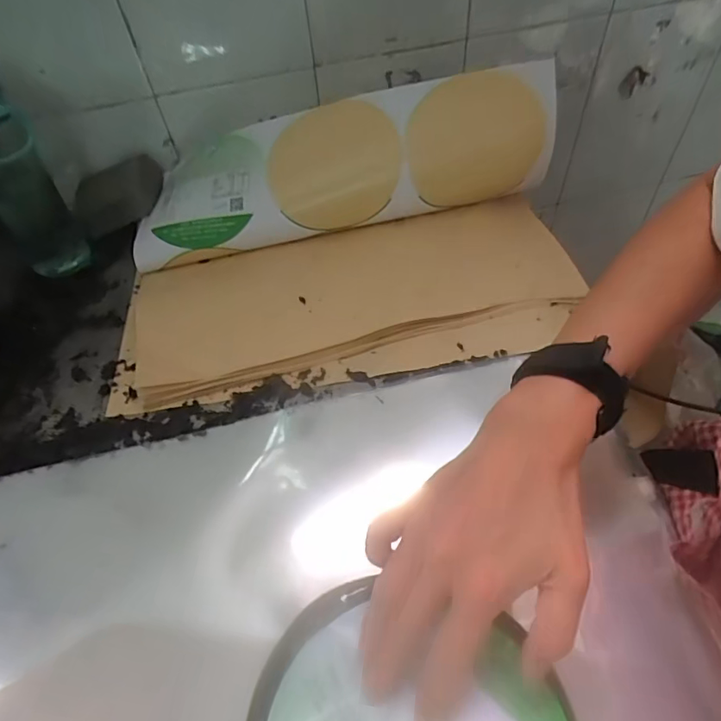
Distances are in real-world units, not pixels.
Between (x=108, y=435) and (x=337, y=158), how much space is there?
387 millimetres

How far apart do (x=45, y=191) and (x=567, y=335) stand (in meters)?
0.574

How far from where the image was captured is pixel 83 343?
56.0cm

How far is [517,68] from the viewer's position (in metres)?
0.550

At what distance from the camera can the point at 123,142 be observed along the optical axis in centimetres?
66.0

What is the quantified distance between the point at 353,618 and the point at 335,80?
24.69 inches

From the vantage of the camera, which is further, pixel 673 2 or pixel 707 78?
pixel 707 78

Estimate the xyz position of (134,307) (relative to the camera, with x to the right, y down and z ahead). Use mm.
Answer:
(-257, -60, 577)

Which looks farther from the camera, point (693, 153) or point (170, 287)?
point (693, 153)

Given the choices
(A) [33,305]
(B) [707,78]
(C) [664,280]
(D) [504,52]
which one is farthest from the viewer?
(B) [707,78]

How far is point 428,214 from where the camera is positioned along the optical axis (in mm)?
621

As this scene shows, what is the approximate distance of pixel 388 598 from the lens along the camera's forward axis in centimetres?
26.9

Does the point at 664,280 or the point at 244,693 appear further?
the point at 244,693

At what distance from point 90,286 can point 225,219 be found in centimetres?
18.7

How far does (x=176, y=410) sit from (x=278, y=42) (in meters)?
0.458

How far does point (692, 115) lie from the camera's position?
83.9cm

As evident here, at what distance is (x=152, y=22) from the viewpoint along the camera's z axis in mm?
561

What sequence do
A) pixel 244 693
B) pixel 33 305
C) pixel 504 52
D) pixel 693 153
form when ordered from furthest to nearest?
1. pixel 693 153
2. pixel 504 52
3. pixel 33 305
4. pixel 244 693

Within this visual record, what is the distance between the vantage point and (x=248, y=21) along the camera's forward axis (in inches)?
23.62

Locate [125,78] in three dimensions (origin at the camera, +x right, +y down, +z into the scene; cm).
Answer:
(-27.3, -32.8, 59.0)

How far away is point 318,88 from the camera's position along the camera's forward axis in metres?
0.656

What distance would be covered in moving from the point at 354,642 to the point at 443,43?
0.684 metres

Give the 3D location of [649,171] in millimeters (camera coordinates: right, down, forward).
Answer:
(521, -341, 915)
